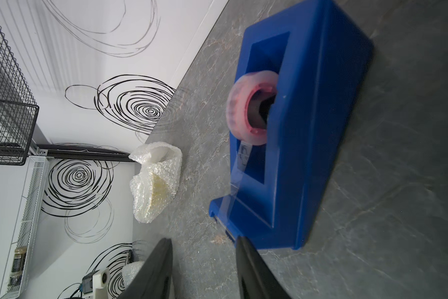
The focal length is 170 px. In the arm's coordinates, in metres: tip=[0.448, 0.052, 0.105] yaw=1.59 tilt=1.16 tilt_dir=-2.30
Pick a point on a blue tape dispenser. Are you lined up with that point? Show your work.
Blue tape dispenser: pixel (300, 130)
Going straight down, the gripper lands at: (259, 234)
Offset right in the image: about 0.037 m
Offset up in the image: about 0.061 m
Image right, in the arm's axes = (cos(yaw), sin(yaw)) = (cos(1.59), sin(1.59)) = (-0.019, 1.000)
Image up, in the arm's axes = (-sin(yaw), cos(yaw)) = (-1.000, -0.019)
Move = offset right * image right + offset up * image up = 0.037 * (-0.019, 1.000) + 0.061 * (-1.000, -0.019) = (-0.062, 0.036) m
Target = tip + move = (0.448, 0.052) + (-0.062, 0.036) = (0.386, 0.088) m
Distance to move = sqrt((-0.062)^2 + 0.036^2) = 0.072 m
Lined up (within 0.02 m)? 0.072 >= 0.02, so no
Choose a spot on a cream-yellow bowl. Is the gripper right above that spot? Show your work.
Cream-yellow bowl: pixel (156, 190)
Going straight down, the gripper lands at: (259, 234)
Offset right in the image: about -0.268 m
Offset up in the image: about 0.026 m
Image right, in the arm's axes = (cos(yaw), sin(yaw)) = (cos(1.59), sin(1.59)) = (-0.019, 1.000)
Image up, in the arm's axes = (-sin(yaw), cos(yaw)) = (-1.000, -0.019)
Move = offset right * image right + offset up * image up = -0.268 * (-0.019, 1.000) + 0.026 * (-1.000, -0.019) = (-0.021, -0.268) m
Target = tip + move = (0.448, 0.052) + (-0.021, -0.268) = (0.427, -0.216) m
Distance to move = sqrt((-0.021)^2 + (-0.268)^2) = 0.269 m
Lined up (within 0.02 m)? 0.269 >= 0.02, so no
